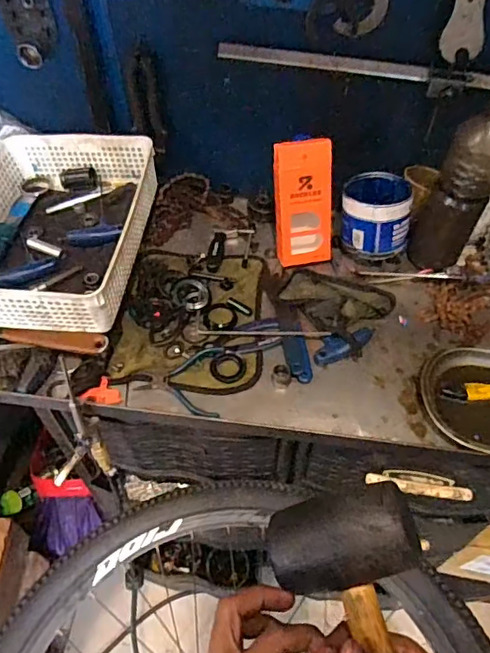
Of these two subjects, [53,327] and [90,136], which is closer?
[53,327]

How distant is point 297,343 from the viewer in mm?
705

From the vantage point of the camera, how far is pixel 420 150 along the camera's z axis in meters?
0.730

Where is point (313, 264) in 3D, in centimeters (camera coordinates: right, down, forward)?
(10.6, -9.6, 80.4)

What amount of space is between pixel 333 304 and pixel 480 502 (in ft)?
1.222

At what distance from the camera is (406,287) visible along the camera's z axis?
771mm

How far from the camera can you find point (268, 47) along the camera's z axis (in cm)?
66.6

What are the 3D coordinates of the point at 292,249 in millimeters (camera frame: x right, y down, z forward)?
(71, -116, 783)

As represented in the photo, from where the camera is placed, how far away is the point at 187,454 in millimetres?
775

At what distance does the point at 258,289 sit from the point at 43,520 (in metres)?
0.872

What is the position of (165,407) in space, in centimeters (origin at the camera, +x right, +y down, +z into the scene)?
(-10.0, 10.2, 66.0)

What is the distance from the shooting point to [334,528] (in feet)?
1.299

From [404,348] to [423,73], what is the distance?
35.4 cm

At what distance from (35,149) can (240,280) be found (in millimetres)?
394

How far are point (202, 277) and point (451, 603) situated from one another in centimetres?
54.7

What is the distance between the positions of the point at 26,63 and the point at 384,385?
653 mm

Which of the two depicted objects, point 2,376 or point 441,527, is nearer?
point 2,376

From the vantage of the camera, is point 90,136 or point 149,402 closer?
point 149,402

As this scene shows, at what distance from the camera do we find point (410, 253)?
79.2cm

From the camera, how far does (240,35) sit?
655 mm

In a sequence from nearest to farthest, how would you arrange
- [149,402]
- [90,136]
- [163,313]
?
[149,402] → [163,313] → [90,136]

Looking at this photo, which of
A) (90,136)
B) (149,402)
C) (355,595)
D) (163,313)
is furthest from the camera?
(90,136)

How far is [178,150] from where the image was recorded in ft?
2.689
